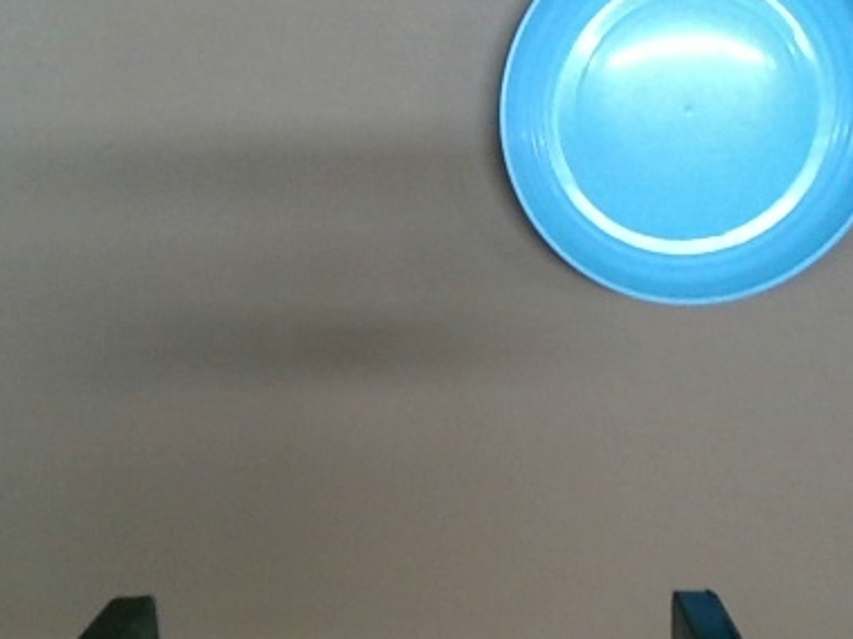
fingertips to the blue plate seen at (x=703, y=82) along approach axis:
29.9 centimeters
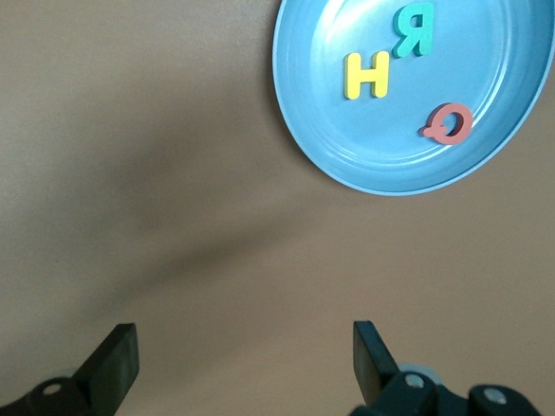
fingertips to the blue plate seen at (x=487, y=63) along approach axis:
12.1 centimeters
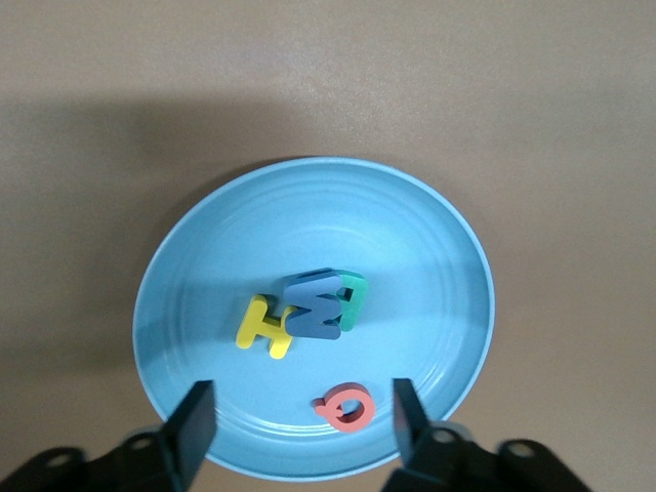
fingertips to the blue plate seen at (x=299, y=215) along approach axis:
5.7 centimeters
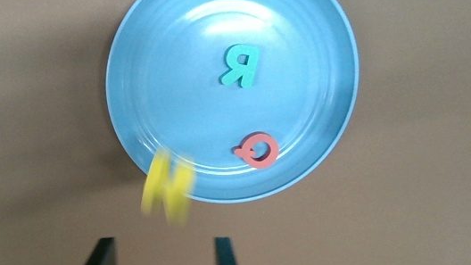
fingertips to the blue plate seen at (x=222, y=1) along approach axis:
11.7 centimeters
